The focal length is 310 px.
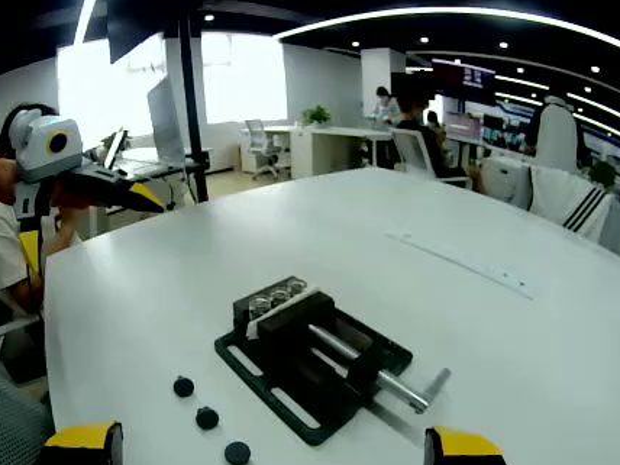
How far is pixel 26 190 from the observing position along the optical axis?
0.215 meters

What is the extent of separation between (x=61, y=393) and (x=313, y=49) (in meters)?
6.347

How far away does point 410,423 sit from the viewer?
0.678 feet

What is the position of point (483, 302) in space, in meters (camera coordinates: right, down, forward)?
(0.243, 0.084, 0.370)

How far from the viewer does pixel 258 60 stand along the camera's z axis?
15.520 feet

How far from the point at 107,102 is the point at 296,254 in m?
4.366

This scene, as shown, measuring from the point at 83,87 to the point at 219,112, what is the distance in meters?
2.200

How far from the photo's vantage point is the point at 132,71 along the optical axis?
326.3cm

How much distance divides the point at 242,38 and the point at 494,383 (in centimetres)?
562.4

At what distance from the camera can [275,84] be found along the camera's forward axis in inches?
198.63

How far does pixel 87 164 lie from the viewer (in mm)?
297

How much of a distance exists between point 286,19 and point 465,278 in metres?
5.526

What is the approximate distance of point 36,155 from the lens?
219mm

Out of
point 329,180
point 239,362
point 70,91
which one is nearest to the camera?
point 239,362

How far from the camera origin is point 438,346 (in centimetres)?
29.2

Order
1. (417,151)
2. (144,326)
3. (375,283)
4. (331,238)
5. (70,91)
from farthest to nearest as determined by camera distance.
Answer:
(70,91)
(417,151)
(331,238)
(375,283)
(144,326)

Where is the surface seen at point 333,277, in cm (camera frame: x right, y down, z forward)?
(3.4, 6.1, 42.1)

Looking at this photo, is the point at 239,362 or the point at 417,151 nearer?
the point at 239,362

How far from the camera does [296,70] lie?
5202mm

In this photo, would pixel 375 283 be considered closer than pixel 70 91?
Yes

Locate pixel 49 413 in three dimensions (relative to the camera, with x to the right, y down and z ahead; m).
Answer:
(-0.253, 0.171, 0.180)

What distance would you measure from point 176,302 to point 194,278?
5.9cm

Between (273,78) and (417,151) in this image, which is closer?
(417,151)
